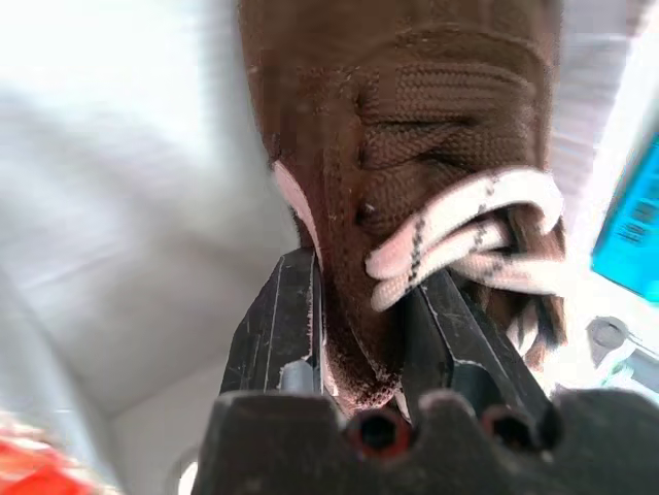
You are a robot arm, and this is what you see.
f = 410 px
Question: Judge whether the brown shoe near (413, 134) lies more than 2 inches away from the camera. Reply YES or NO.
Answer: YES

Question: Would the spot at (313, 149) be more than 6 inches from the camera in this shot? Reply YES or NO.
Answer: NO

Question: What's the camera's distance to the spot at (543, 187) (inches)?
Answer: around 3.1 inches

Question: Distance of the spot at (436, 367) from the lens (inches)?
Answer: around 2.6 inches

Question: What is the distance between the camera and the spot at (373, 363) (inches)?
Answer: around 3.3 inches

Question: What's the as-the-crow-flies distance from the spot at (436, 367) to the spot at (373, 363) (inches)?
Answer: around 0.7 inches

